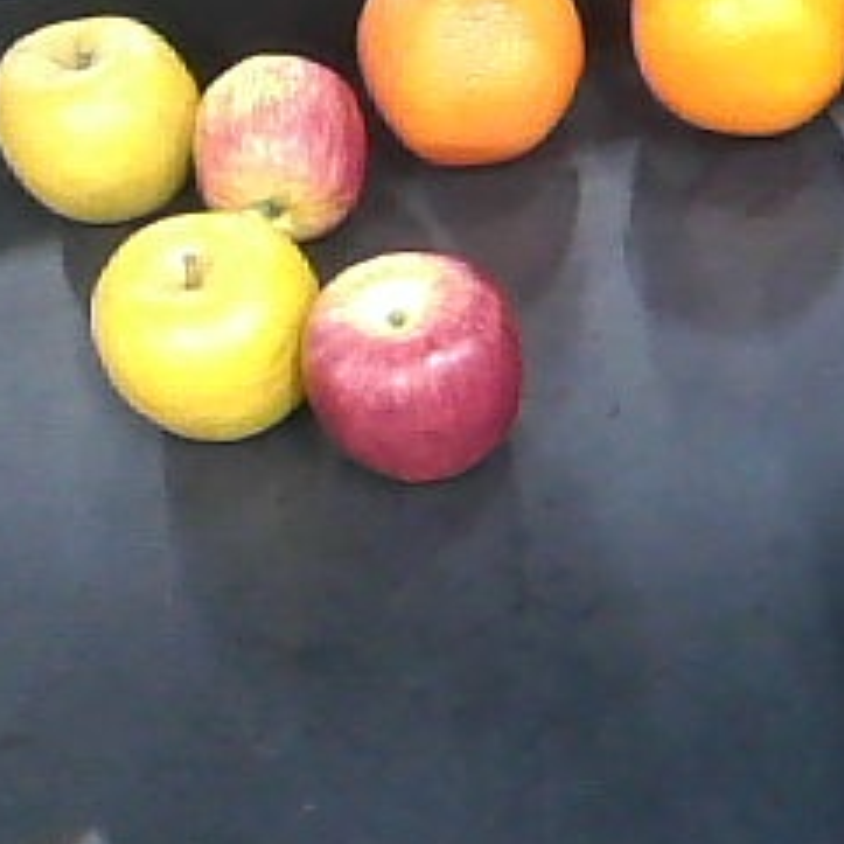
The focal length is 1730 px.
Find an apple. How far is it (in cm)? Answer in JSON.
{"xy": [414, 369], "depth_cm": 58.4}
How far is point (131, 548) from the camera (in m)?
0.62
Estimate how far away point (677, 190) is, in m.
0.72
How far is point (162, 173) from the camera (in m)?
0.70
